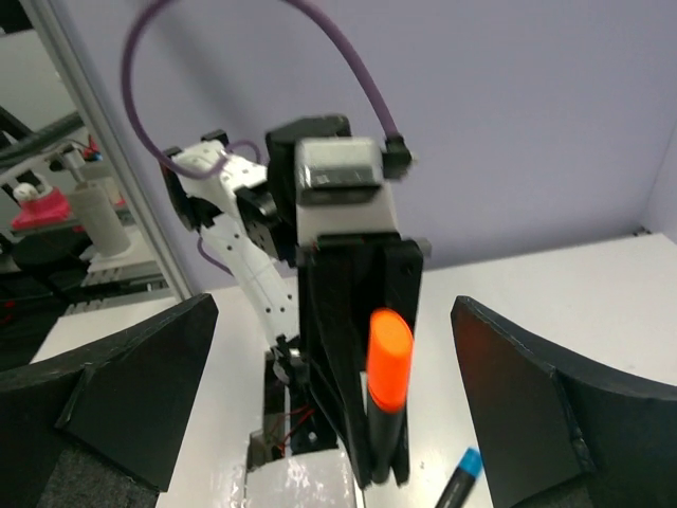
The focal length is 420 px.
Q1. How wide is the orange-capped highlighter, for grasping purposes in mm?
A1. 17

